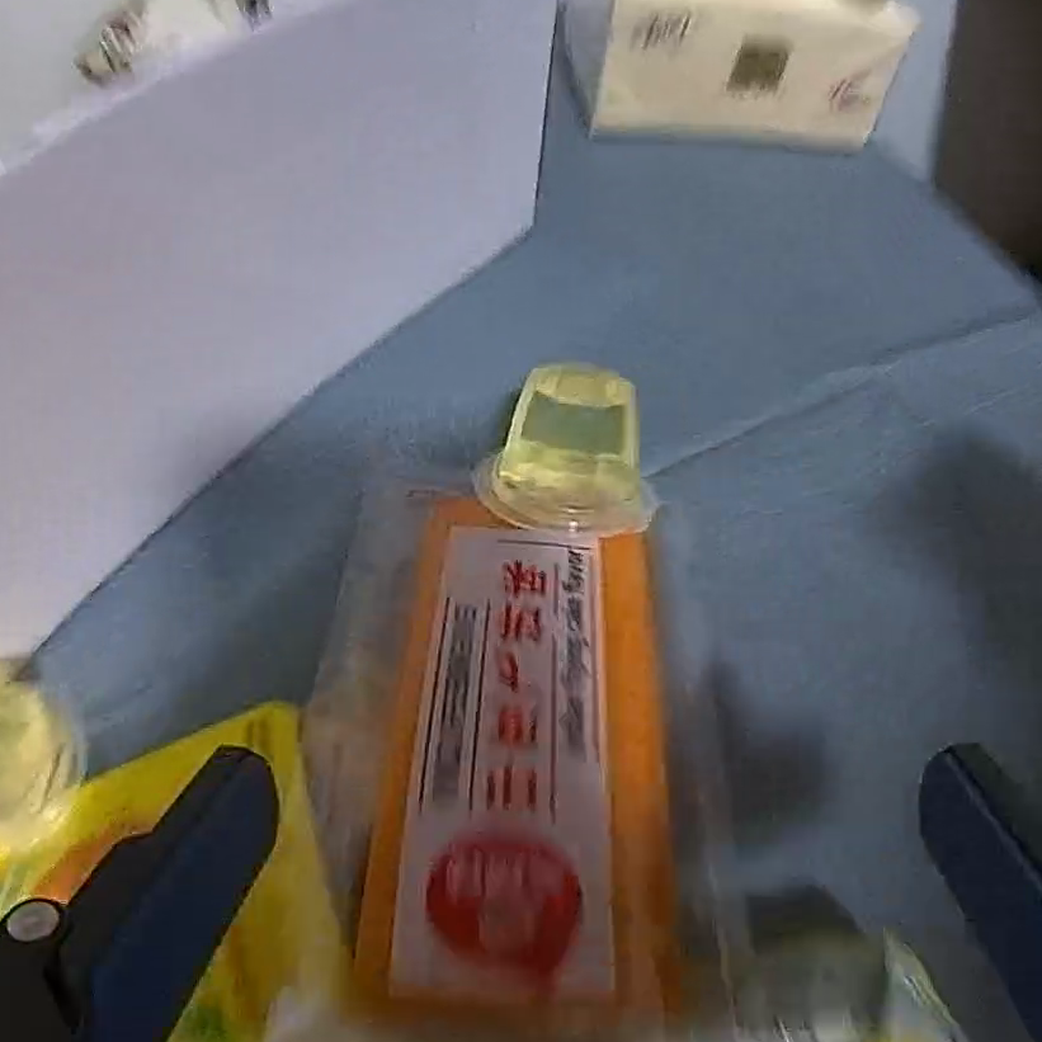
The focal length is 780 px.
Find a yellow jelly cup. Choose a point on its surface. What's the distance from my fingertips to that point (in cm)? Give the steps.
Where the fingertips would meet: pixel (604, 728), depth: about 13.1 cm
Yellow jelly cup: pixel (574, 444), depth: about 18.3 cm
Ahead = object depth - fingertip depth = 18.3 - 13.1 = 5.2 cm
Right of the fingertips: about -0.7 cm
Down from the fingertips: about -5.4 cm
Straight-line distance = sqrt(ahead^2 + right^2 + down^2) = sqrt(5.2^2 + (-0.7)^2 + (-5.4)^2) = 7.5 cm
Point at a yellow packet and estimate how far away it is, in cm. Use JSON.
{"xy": [286, 937], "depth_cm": 12.0}
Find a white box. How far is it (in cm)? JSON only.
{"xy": [86, 356], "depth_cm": 13.7}
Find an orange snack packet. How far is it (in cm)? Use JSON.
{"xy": [519, 764], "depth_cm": 13.7}
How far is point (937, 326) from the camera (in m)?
0.274
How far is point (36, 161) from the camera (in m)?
0.098
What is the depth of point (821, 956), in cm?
13.1
